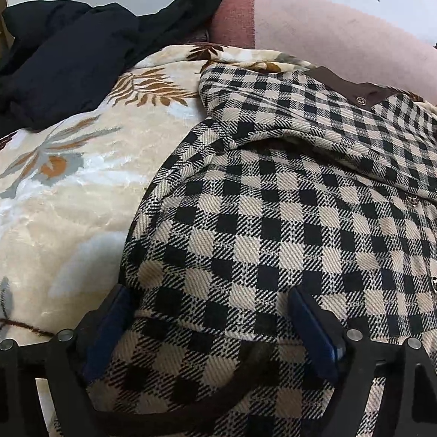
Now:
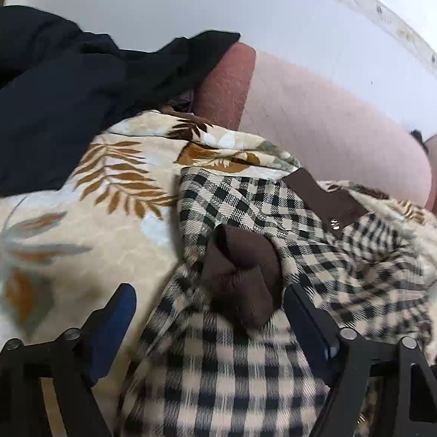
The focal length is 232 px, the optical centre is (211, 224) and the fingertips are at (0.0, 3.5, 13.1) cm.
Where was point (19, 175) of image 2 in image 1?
[57, 105]
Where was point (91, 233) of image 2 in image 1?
[122, 121]
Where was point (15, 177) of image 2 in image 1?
[54, 107]
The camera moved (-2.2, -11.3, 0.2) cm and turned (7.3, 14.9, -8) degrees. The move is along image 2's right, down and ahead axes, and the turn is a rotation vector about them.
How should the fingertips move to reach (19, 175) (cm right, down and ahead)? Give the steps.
In image 1: (57, 105)
Lens distortion: too large to triangulate
Depth by eye ≈ 19.5 cm
Right of the camera ≈ -22.2 cm
Down from the camera ≈ -5.8 cm
Offset = (right, down, depth) − fingertips = (-22.2, -5.8, 19.5) − (0.0, 3.5, 13.1) = (-22.2, -9.3, 6.4) cm
Would closing now pinch that exact spot? no
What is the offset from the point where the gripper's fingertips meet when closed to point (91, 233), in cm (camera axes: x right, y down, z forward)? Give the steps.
In image 1: (122, 121)
Lens distortion: too large to triangulate
Depth by eye ≈ 20.5 cm
Right of the camera ≈ -11.7 cm
Down from the camera ≈ 0.9 cm
Offset = (right, down, depth) − fingertips = (-11.7, 0.9, 20.5) − (0.0, 3.5, 13.1) = (-11.7, -2.6, 7.4) cm
Would closing now pinch that exact spot? no
